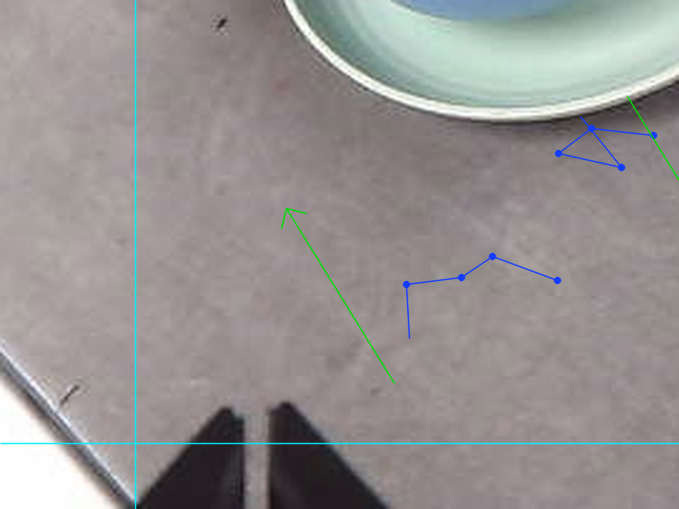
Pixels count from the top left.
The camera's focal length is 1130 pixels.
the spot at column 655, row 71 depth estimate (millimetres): 362
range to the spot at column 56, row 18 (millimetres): 474
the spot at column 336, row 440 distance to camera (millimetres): 370
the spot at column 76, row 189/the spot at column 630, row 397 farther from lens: spot at column 76, row 189
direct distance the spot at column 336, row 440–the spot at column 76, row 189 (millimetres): 149
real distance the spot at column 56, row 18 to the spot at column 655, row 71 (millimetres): 251
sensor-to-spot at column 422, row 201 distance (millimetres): 392
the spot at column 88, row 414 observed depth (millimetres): 399
